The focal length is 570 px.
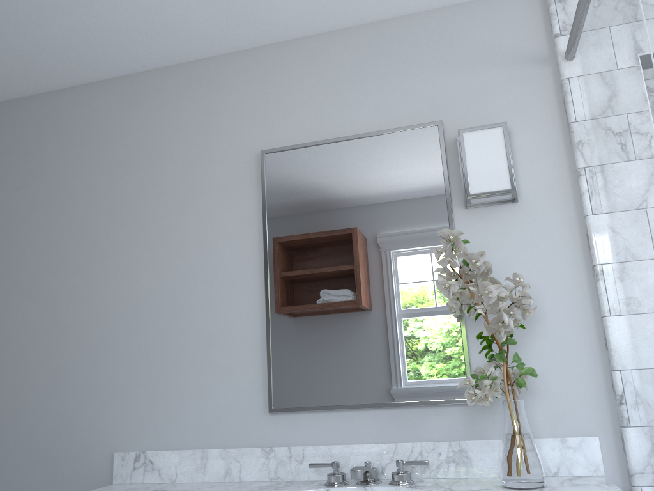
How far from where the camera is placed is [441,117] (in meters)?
2.06

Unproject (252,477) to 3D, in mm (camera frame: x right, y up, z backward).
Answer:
(-254, -792, -1933)

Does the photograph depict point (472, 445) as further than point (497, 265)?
No

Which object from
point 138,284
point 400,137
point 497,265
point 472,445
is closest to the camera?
point 472,445

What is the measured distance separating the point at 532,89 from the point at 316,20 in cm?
85

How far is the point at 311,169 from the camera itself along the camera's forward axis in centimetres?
212

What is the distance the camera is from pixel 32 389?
226 cm

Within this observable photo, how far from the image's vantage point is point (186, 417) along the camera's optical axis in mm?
2064

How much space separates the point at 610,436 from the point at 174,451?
1.45 m

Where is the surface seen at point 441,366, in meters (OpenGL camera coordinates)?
(0.37, -0.39, -1.84)

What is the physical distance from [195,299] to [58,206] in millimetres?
791

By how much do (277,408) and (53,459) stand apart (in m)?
0.94

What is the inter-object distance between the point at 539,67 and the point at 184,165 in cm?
139

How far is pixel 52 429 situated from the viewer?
220cm

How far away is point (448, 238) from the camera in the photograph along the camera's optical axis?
5.15 ft

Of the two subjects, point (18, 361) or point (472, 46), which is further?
point (18, 361)

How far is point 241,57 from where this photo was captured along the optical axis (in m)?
2.34

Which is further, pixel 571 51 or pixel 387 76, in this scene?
pixel 387 76

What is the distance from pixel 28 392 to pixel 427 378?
1.58 meters

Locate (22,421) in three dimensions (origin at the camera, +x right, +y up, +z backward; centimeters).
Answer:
(-120, -70, -224)

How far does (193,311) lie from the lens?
2150 millimetres

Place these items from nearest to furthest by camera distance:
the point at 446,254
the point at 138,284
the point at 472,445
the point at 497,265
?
the point at 446,254 → the point at 472,445 → the point at 497,265 → the point at 138,284

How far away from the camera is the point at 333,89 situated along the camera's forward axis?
2199 millimetres
